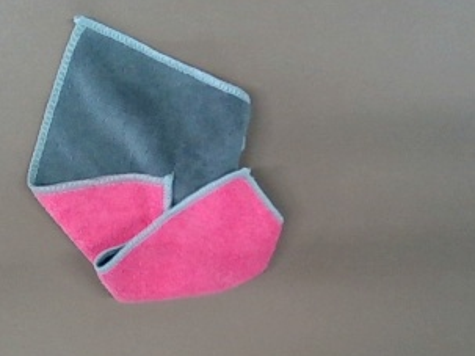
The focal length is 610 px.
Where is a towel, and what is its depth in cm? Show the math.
Position in the image: (134, 170)
Edge pixels: (39, 136), (282, 222)
Span in pixels = sqrt((282 - 39)^2 + (222 - 136)^2) = 258 px
Physical span: about 18.6 cm
Depth = focal length * physical span / span in pixels = 610 * 18.6 / 258 = 44.0 cm
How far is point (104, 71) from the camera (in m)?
0.42
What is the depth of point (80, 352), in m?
0.49
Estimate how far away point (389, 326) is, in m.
0.49
